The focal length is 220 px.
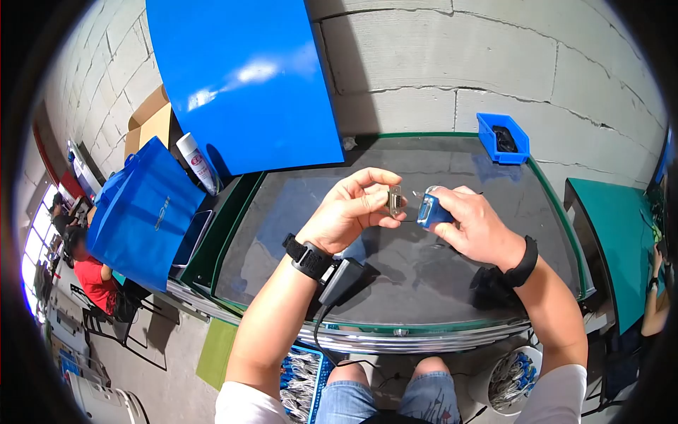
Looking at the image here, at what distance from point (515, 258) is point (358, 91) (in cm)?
48.6

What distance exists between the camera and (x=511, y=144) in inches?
16.16

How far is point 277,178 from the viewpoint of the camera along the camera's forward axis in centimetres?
52.2

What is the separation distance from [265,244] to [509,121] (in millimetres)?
652

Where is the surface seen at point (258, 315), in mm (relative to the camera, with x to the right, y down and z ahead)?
(-115, 125, 231)

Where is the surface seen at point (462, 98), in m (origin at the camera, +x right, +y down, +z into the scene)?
(0.282, -0.291, 0.439)

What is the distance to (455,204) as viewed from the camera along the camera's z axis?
0.218m

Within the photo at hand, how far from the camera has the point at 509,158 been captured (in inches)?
15.22

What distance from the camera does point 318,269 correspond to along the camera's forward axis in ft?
0.839

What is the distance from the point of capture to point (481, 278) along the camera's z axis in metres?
0.238

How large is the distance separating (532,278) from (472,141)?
0.429m

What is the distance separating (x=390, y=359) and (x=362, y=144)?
0.977 m

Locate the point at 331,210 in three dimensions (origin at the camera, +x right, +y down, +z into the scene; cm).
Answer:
(-2.1, -0.4, 24.2)

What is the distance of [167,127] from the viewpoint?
1.456 ft

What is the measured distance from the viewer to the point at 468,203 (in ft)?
0.698

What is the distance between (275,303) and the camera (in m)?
0.234

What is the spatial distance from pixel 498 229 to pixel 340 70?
474 millimetres

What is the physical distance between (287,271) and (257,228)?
0.683 feet
